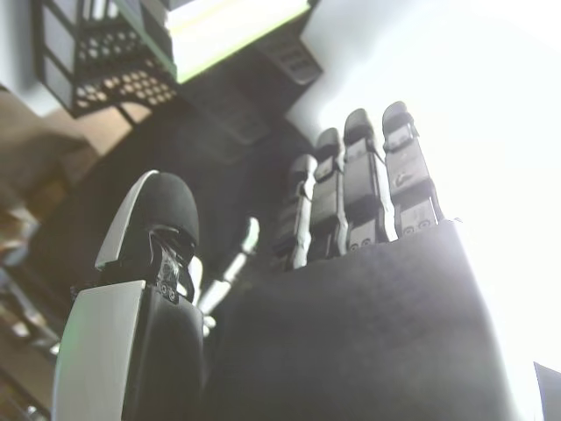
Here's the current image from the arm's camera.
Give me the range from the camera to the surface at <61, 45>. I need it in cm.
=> 35.2
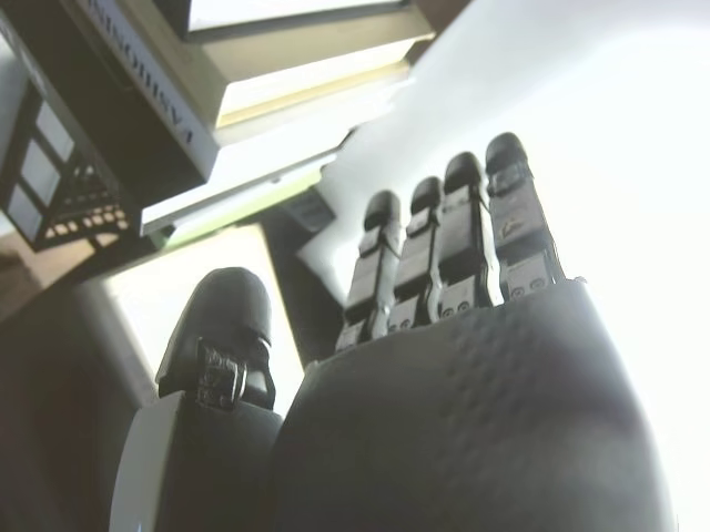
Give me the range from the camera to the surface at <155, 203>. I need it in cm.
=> 18.9
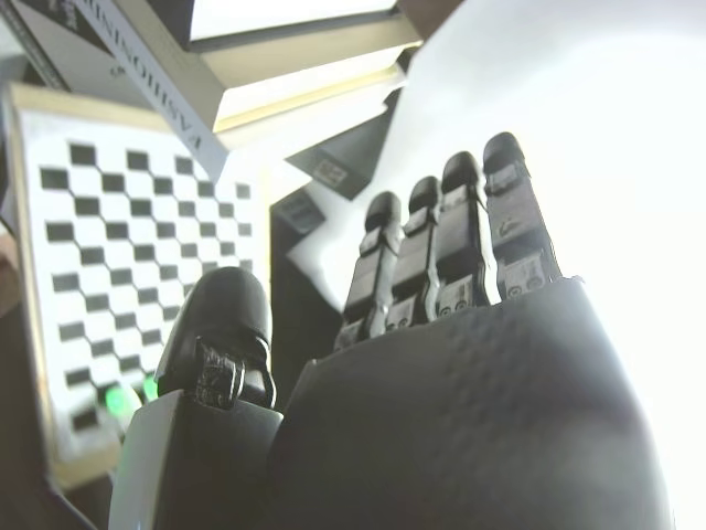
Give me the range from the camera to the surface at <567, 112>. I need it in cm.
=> 33.8
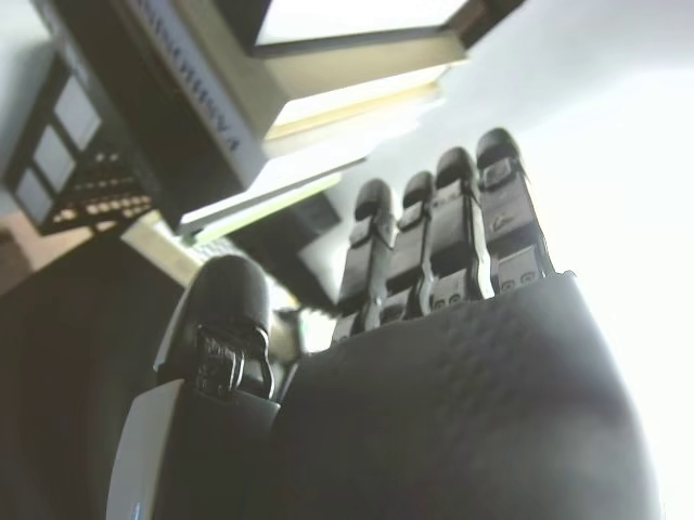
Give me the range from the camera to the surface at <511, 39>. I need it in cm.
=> 34.0
